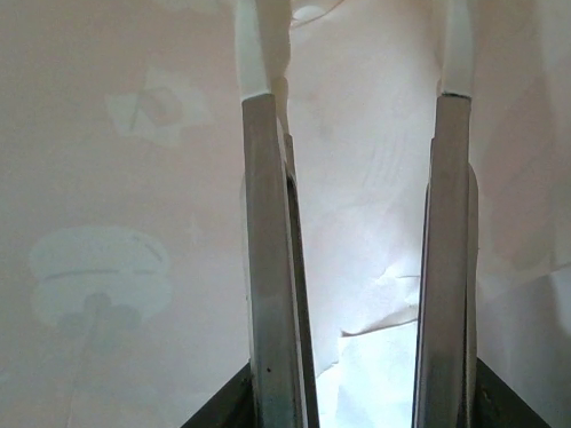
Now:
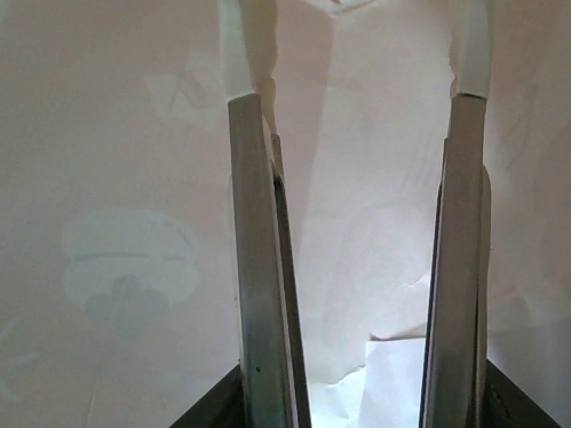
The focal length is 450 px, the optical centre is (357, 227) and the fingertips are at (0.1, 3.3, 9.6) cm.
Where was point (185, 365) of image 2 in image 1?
[163, 377]
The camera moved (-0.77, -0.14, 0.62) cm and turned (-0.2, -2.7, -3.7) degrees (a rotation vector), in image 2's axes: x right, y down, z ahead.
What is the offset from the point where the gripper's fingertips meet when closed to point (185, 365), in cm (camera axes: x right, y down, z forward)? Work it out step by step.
Match in image 1: (163, 377)
Lens distortion: small
With the camera's turn undone = (163, 377) rotated by (0.2, 2.7, 3.7) degrees = (179, 360)
Shift in x = 179 - 185 = -6 px, too small to triangulate
Estimated depth ≈ 31.1 cm
Right of the camera = (x - centre x) · depth / focal length = (185 - 357) · 31.1 / 450 = -11.9 cm
Down from the camera = (y - centre y) · depth / focal length = (365 - 227) · 31.1 / 450 = 9.5 cm
Offset = (right, down, depth) - fingertips = (-11.9, 9.5, 31.1) - (0.1, 3.3, 9.6) = (-12.0, 6.2, 21.5) cm
Between the fingers? no
